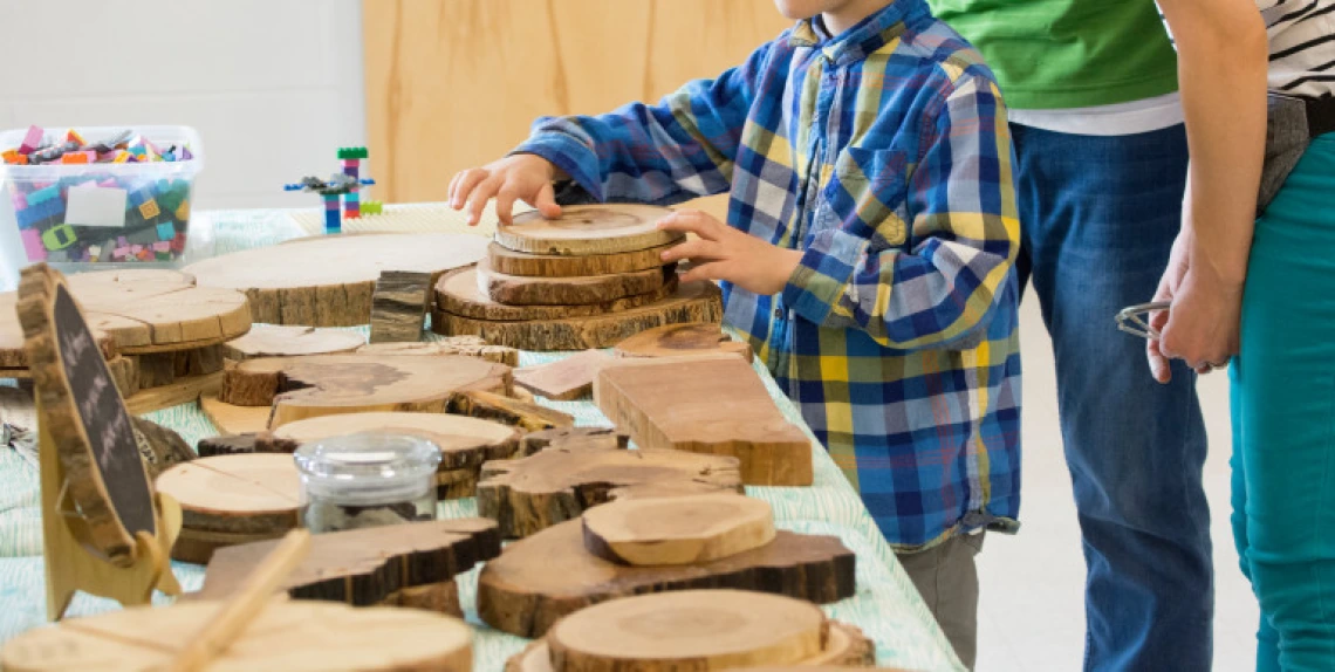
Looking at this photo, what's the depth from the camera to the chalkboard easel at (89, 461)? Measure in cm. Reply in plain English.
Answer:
The distance from the camera to the chalkboard easel at (89, 461) is 168.9 cm.
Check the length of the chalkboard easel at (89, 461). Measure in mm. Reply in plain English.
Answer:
Lengthwise, the chalkboard easel at (89, 461) comes in at around 272 mm.
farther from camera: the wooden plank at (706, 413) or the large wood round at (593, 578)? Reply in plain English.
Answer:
Of the wooden plank at (706, 413) and the large wood round at (593, 578), the one sitting further away is the wooden plank.
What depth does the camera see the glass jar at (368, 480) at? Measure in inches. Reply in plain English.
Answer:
Seen from the camera, the glass jar at (368, 480) lies at a depth of 71.1 in.
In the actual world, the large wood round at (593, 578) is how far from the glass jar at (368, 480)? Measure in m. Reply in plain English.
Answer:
The straight-line distance between the large wood round at (593, 578) and the glass jar at (368, 480) is 0.206 m.
